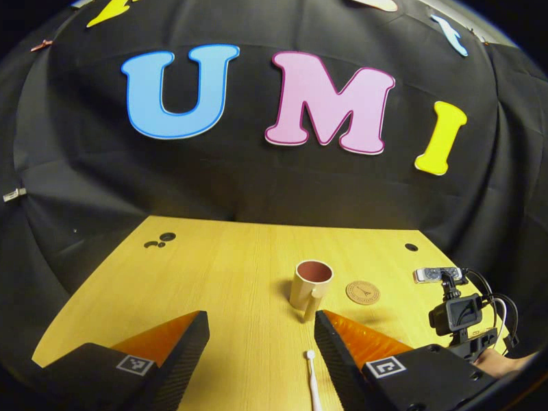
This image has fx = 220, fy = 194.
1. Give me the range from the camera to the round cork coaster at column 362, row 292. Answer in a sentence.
In this image, the depth of the round cork coaster at column 362, row 292 is roughly 0.455 metres.
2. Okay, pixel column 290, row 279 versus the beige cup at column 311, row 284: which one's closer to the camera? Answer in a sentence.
Between the beige cup at column 311, row 284 and pixel column 290, row 279, the nearer to the camera turns out to be the beige cup at column 311, row 284.
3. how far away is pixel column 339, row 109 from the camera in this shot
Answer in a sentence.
The estimated depth of pixel column 339, row 109 from the camera is 0.527 metres.
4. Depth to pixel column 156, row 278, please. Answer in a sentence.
The camera is separated from pixel column 156, row 278 by 0.433 metres.
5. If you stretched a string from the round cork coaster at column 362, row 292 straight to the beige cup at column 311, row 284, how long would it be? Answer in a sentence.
The actual distance between the round cork coaster at column 362, row 292 and the beige cup at column 311, row 284 is close to 0.192 metres.
